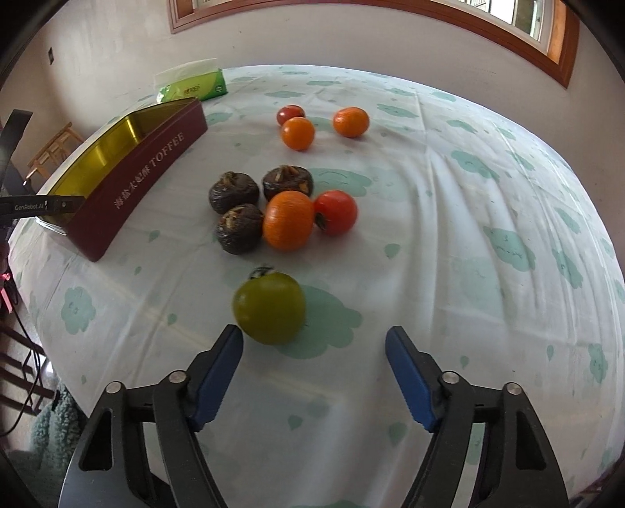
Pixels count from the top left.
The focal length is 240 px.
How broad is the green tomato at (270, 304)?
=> roughly 1.4 inches
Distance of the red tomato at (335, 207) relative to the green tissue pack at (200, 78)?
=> Around 16.2 inches, point to point.
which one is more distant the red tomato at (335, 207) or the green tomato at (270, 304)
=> The red tomato is further away.
